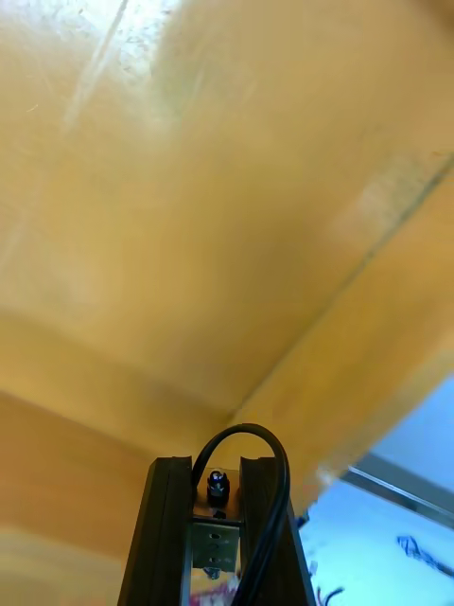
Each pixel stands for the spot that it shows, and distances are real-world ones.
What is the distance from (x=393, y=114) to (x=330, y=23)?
47mm

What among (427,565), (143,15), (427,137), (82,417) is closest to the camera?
(143,15)

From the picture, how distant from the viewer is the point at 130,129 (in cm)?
16.0

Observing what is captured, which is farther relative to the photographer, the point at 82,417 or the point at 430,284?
the point at 82,417

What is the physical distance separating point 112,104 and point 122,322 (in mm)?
105

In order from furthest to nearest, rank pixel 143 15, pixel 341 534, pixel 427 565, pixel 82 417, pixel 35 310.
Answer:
pixel 427 565 → pixel 341 534 → pixel 82 417 → pixel 35 310 → pixel 143 15

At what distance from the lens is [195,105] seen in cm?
15.8

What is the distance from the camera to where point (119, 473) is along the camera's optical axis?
21.6 cm

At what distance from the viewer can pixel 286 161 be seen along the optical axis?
17.0cm

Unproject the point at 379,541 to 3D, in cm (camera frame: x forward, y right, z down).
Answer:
(30.2, 13.3, 20.3)

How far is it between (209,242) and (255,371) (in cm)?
8.3

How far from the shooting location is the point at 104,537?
18.4 centimetres

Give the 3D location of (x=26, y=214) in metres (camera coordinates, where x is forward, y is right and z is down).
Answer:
(0.172, -0.089, -0.037)

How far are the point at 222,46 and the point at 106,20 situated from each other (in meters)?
0.046

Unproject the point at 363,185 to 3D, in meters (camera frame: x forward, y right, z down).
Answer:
(0.177, 0.070, -0.052)

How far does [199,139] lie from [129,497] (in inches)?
7.56

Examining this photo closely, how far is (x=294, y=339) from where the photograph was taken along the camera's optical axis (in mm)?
211

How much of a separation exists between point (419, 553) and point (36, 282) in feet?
1.215

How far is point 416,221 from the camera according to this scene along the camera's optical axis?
178 millimetres

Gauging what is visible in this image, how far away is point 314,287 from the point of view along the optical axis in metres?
0.198

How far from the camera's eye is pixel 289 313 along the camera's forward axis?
20.4cm

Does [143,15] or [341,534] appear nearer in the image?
[143,15]

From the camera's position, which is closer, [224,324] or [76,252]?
[76,252]
